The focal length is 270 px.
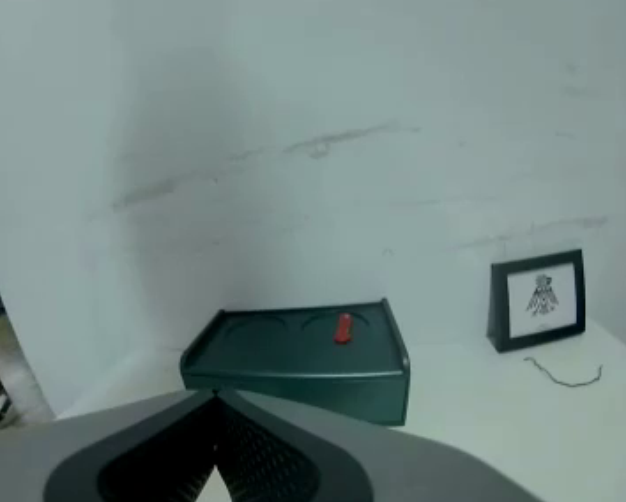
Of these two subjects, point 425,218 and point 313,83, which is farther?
point 425,218

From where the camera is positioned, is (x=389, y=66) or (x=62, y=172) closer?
(x=389, y=66)

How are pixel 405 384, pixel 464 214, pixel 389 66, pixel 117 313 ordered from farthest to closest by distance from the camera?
pixel 117 313
pixel 464 214
pixel 389 66
pixel 405 384

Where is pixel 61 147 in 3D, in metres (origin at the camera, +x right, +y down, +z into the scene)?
(-0.450, -0.211, 0.336)

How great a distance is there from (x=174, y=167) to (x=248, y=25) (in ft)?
0.732

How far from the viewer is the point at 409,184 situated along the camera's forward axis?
0.338 metres

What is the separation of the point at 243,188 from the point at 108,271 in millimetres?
307

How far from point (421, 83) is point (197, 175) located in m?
0.314

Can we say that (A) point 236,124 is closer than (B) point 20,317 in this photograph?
Yes

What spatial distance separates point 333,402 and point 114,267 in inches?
16.60

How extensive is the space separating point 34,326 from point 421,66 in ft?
3.295

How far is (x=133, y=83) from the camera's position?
12.24 inches

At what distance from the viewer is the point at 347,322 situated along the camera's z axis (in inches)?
13.31

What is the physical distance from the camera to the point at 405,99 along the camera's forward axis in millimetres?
313

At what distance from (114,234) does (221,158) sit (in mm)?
242

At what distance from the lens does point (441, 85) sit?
0.307 meters

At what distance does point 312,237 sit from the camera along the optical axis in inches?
14.14

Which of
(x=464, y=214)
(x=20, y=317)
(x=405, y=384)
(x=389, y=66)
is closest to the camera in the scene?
(x=405, y=384)

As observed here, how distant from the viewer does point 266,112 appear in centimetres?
32.3

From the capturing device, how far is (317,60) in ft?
1.000

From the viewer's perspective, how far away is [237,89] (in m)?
0.316

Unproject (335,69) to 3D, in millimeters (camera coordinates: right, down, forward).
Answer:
(39, -220, 307)

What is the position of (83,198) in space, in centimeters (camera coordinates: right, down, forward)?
(-40.1, -10.4, 35.9)
